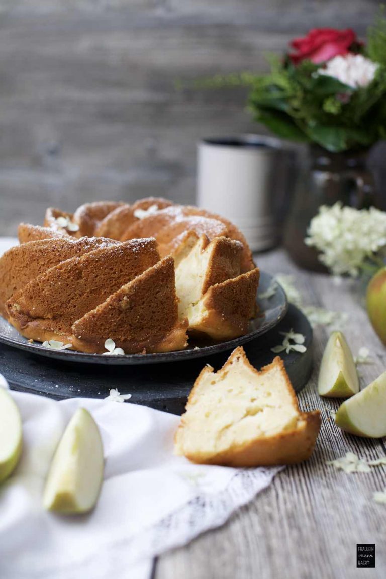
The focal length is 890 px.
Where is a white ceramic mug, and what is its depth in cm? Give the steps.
Position in the image: (244, 185)
Opposite edges: (223, 138), (271, 247)
Size in the image = √((271 − 223)² + (247 − 138)²) = 119 px
Actual size ≈ 13.6 cm
Distance = focal length × actual size / size in the image = 890 × 13.6 / 119 = 101.7 cm
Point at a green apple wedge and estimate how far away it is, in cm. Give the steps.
Position in the image: (76, 467)
Opposite edges: (66, 513), (88, 411)
Size in the image = √((88 − 66)² + (513 − 411)²) = 104 px
Actual size ≈ 6.0 cm
Distance = focal length × actual size / size in the image = 890 × 6.0 / 104 = 51.3 cm
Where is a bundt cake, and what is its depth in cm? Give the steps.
Position in the image: (145, 224)
Opposite edges: (45, 214), (242, 233)
Size in the image = √((242 − 45)² + (233 − 214)²) = 198 px
Actual size ≈ 16.1 cm
Distance = focal length × actual size / size in the image = 890 × 16.1 / 198 = 72.4 cm
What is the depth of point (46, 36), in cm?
104.8
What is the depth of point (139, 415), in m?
0.569
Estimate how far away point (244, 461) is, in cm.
54.3
